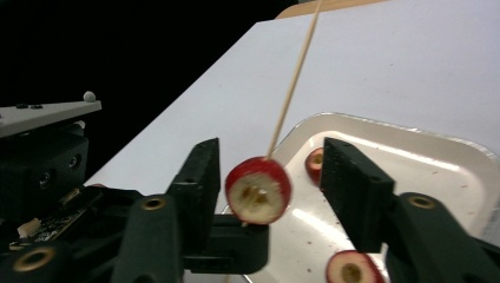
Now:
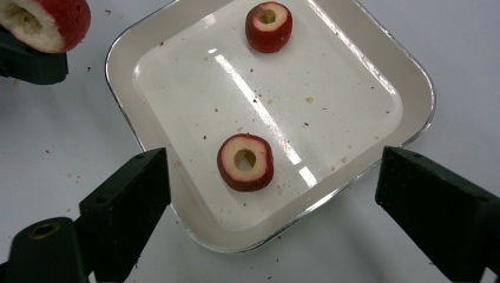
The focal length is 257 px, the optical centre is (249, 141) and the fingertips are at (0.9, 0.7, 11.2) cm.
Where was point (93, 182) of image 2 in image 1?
out of view
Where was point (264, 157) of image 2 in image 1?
[367, 265]
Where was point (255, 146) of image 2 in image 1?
[354, 258]
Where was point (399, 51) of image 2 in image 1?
[434, 137]
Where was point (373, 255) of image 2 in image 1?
out of view
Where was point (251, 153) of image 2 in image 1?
[354, 266]
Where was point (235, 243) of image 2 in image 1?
out of view
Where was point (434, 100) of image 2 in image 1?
[497, 158]
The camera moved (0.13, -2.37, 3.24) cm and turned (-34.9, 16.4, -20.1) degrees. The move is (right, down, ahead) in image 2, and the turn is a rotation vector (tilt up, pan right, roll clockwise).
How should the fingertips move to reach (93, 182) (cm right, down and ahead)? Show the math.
Match in image 1: out of view, so can't triangulate
Estimated depth ~ 15.5 cm
Right of the camera = (x - centre x) * depth / focal length = (93 - 249) * 15.5 / 257 = -9.4 cm
Down from the camera = (y - centre y) * depth / focal length = (182 - 141) * 15.5 / 257 = 2.5 cm
From the fingertips = (right, down, depth) - fingertips = (-9.4, 2.5, 15.5) - (0.9, 0.7, 11.2) = (-10.3, 1.8, 4.3) cm
Between the fingers? no
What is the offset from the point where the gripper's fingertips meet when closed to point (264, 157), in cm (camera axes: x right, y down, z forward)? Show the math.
Match in image 1: (367, 265)
Lens distortion: small
Without the rotation = (367, 265) rotated by (34.9, -16.4, 20.1) degrees = (263, 114)
Disparity in y = 114 - 157 = -43 px
Pixels from centre = 114 - 141 = -27 px
Depth = (focal length * move down - pixels from centre * move ahead) / disparity = (257 * (-2.37) - (-27) * 3.24) / (-43) = (-609.09 - (-87.48)) / (-43) = -521.61 / (-43) = 12.1 cm
Right of the camera = (x - centre x) * depth / focal length = (264 - 249) * 12.1 / 257 = 0.7 cm
Down from the camera = (y - centre y) * depth / focal length = (157 - 141) * 12.1 / 257 = 0.8 cm
From the fingertips = (right, down, depth) - fingertips = (0.7, 0.8, 12.1) - (0.9, 0.7, 11.2) = (-0.2, 0.1, 0.9) cm
Between the fingers? maybe
